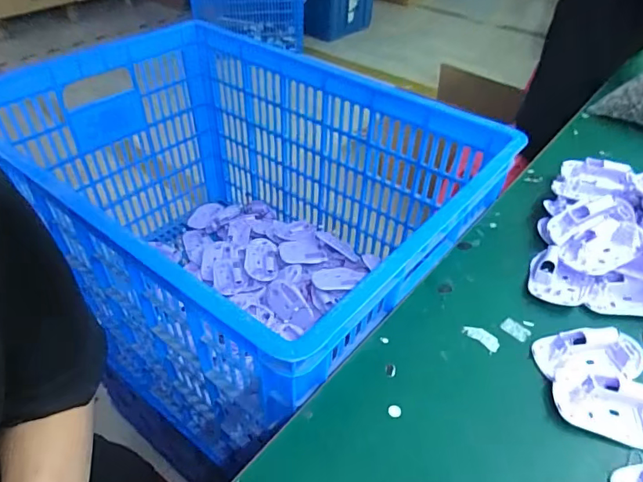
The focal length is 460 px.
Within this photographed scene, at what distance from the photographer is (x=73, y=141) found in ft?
2.563

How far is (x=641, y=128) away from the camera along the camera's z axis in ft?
2.482

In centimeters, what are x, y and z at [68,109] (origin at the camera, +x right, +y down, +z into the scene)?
(-41.4, -21.5, 76.4)

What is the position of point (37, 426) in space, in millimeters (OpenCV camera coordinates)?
(-198, 129, 310)

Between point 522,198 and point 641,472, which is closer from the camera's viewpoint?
point 641,472

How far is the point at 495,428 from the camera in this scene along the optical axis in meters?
0.370

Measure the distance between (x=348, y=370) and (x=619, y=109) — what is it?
26.32 inches

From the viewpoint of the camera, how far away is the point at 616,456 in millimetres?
350

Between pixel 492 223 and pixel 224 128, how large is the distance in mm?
619

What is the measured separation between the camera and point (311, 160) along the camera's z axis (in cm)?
87.4

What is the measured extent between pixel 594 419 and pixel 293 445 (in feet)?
0.819

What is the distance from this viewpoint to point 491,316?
46.3cm

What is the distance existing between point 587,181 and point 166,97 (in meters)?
0.733

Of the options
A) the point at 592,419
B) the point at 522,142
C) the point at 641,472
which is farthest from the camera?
the point at 522,142

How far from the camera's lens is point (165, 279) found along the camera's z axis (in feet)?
1.347

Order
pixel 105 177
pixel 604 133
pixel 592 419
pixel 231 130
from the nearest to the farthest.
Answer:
pixel 592 419 → pixel 604 133 → pixel 105 177 → pixel 231 130

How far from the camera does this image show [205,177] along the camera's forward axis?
3.466 feet

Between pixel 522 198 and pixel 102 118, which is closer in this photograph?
pixel 522 198

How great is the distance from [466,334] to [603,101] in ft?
1.845

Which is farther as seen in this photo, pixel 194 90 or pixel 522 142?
pixel 194 90

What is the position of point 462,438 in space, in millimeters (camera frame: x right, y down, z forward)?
(115, 162, 365)

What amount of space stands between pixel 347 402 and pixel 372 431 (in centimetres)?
3.3

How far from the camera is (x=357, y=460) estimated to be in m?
0.350
